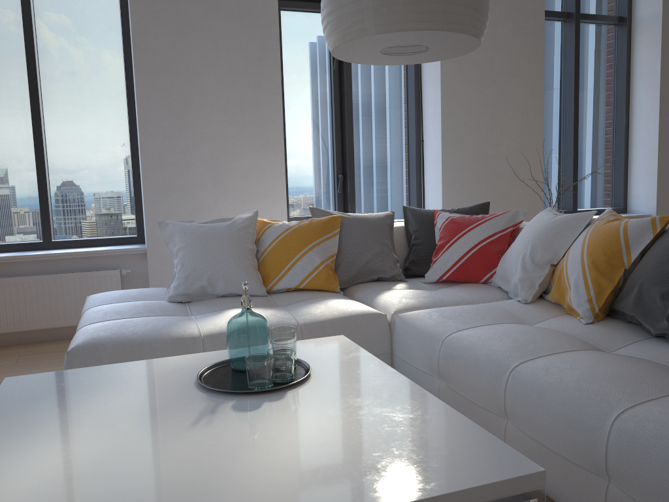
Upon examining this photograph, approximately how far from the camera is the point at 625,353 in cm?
190

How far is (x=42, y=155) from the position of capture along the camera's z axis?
4.00m

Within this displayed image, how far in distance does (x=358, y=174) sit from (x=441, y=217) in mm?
1698

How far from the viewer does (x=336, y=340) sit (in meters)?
2.03

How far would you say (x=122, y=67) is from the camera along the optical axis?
4.23 m

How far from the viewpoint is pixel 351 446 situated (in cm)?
121

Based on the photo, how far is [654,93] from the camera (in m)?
5.40

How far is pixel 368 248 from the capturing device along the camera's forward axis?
324 cm

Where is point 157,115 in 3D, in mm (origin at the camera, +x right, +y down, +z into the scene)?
(-1195, -914, 3904)

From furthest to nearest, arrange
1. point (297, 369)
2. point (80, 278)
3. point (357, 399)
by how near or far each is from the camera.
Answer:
point (80, 278)
point (297, 369)
point (357, 399)

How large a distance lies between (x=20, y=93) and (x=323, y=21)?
295 cm

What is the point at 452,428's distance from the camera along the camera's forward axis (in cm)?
128

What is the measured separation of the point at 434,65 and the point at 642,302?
123 inches

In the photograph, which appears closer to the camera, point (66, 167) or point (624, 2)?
point (66, 167)

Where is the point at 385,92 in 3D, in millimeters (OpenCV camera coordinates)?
(438, -1352, 4945)

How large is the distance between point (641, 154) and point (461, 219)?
334 cm

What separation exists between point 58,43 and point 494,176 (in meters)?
3.48

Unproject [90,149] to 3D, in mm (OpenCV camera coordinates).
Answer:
(-1774, -738, 4211)

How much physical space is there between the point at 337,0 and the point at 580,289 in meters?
1.41

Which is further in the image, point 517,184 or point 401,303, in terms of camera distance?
point 517,184

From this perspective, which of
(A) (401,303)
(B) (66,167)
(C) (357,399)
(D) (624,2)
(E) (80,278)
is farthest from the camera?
(D) (624,2)

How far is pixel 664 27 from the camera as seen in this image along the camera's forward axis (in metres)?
5.30

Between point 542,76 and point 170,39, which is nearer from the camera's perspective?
point 170,39
